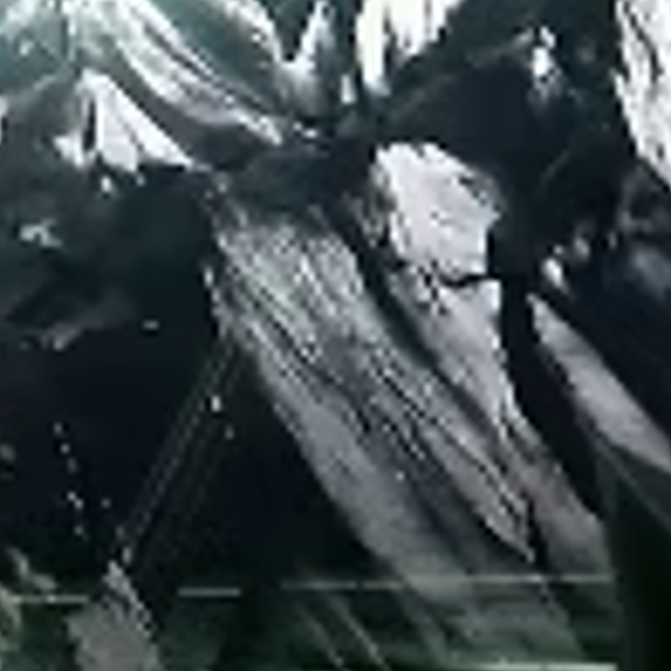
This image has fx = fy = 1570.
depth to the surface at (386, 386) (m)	0.38
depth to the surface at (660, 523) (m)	0.14
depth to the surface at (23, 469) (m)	0.16
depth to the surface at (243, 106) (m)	0.35
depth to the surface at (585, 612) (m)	0.40
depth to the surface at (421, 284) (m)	0.36
